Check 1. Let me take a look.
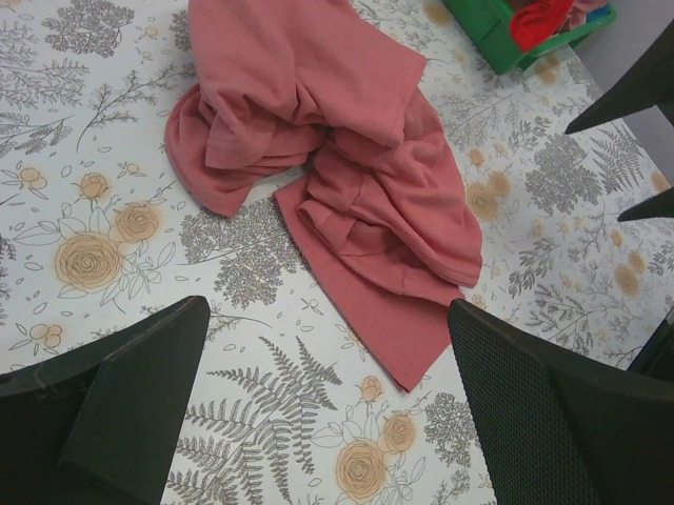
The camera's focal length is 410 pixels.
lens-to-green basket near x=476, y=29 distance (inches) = 20.3
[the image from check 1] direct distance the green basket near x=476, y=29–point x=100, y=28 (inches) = 16.8
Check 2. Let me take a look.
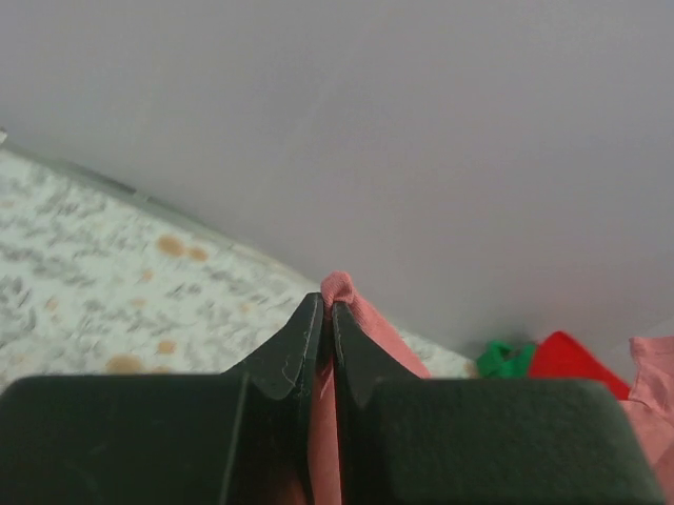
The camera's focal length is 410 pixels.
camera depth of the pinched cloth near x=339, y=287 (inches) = 5.9
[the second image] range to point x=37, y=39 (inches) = 19.5
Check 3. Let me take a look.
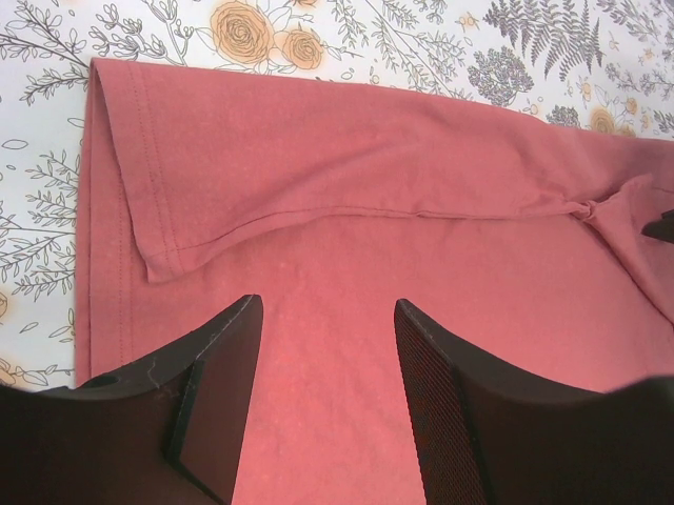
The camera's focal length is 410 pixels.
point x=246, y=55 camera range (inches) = 10.1
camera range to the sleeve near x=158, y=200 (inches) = 9.0
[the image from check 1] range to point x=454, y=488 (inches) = 12.5
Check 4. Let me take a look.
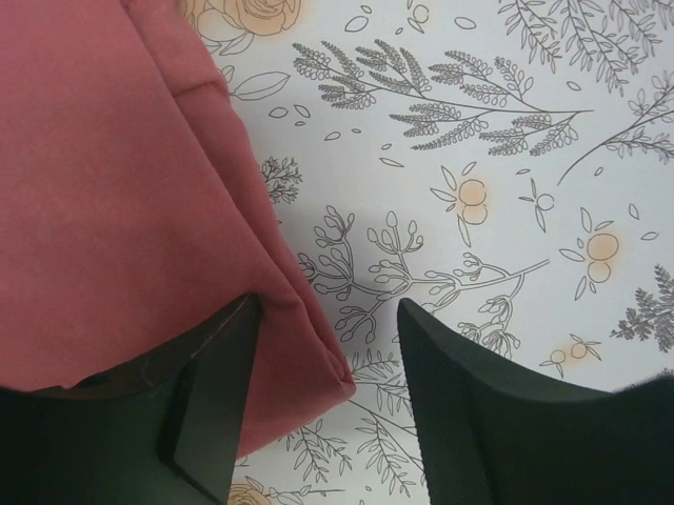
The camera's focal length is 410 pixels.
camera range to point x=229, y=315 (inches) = 4.7
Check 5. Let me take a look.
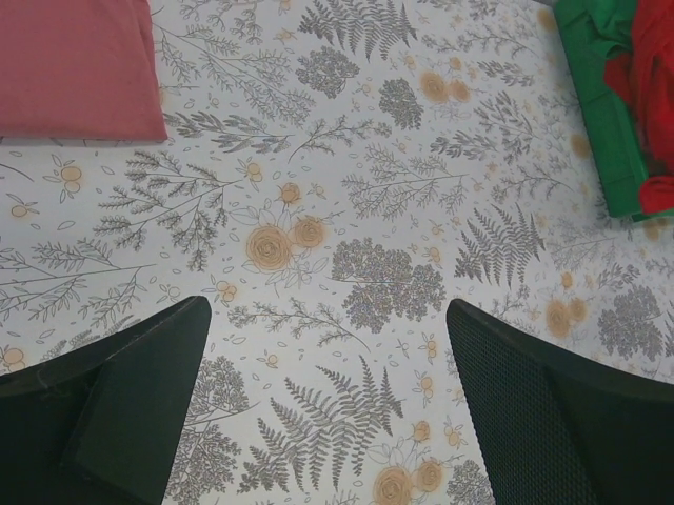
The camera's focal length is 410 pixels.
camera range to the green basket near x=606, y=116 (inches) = 22.5
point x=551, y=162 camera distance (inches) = 21.7
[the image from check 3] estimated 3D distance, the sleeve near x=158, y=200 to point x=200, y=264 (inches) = 1.7
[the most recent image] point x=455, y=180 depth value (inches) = 18.3
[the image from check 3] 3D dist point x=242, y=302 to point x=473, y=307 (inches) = 9.4
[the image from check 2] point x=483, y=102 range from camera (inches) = 21.5
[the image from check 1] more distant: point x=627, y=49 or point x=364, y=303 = point x=627, y=49
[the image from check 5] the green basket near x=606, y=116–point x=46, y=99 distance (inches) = 25.9
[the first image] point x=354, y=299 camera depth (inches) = 13.2
